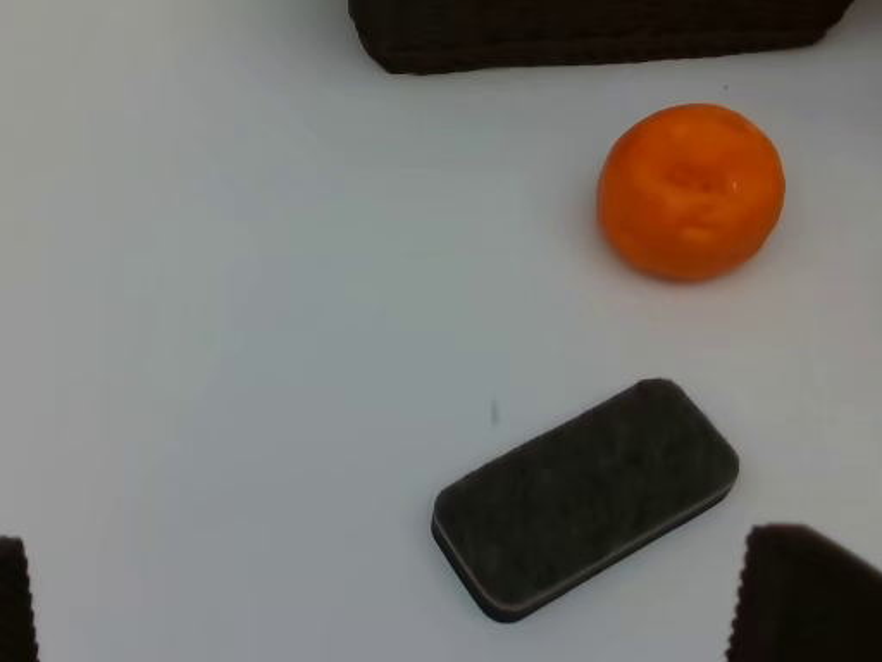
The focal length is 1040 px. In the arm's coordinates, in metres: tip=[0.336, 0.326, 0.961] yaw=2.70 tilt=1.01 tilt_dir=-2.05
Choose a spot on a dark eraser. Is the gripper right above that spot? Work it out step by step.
Dark eraser: at (588, 495)
Spot straight below the gripper: below the image
Error right in the image ≈ 0.095 m
Error up in the image ≈ 0.112 m
Image right, in the arm's axes = (cos(yaw), sin(yaw)) = (cos(2.70), sin(2.70)) = (-0.904, 0.427)
Image up, in the arm's axes = (-sin(yaw), cos(yaw)) = (-0.427, -0.904)
Move = error right × image right + error up × image up = 0.095 × (-0.904, 0.427) + 0.112 × (-0.427, -0.904) = (-0.134, -0.061) m
New position = tip + move = (0.336, 0.326) + (-0.134, -0.061) = (0.202, 0.265) m
Length of the move = √((-0.134)² + (-0.061)²) = 0.147 m
Lined up (within 0.02 m)? 0.147 ≥ 0.02, so no
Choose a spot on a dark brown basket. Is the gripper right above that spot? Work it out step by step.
Dark brown basket: at (588, 9)
Spot straight below the gripper: below the image
Error right in the image ≈ 0.120 m
Error up in the image ≈ 0.344 m
Image right, in the arm's axes = (cos(yaw), sin(yaw)) = (cos(2.70), sin(2.70)) = (-0.904, 0.427)
Image up, in the arm's axes = (-sin(yaw), cos(yaw)) = (-0.427, -0.904)
Move = error right × image right + error up × image up = 0.120 × (-0.904, 0.427) + 0.344 × (-0.427, -0.904) = (-0.255, -0.260) m
New position = tip + move = (0.336, 0.326) + (-0.255, -0.260) = (0.081, 0.066) m
Length of the move = √((-0.255)² + (-0.260)²) = 0.364 m
Lined up (within 0.02 m)? 0.364 ≥ 0.02, so no
